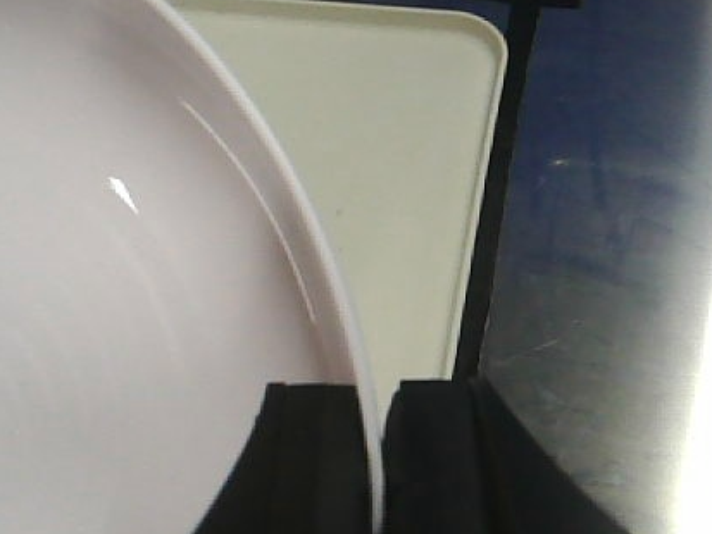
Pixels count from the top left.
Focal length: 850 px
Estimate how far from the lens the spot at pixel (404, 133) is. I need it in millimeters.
432
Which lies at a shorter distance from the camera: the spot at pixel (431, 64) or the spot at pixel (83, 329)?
spot at pixel (83, 329)
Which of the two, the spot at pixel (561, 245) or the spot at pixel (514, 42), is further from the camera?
spot at pixel (514, 42)
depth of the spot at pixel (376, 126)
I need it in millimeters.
437
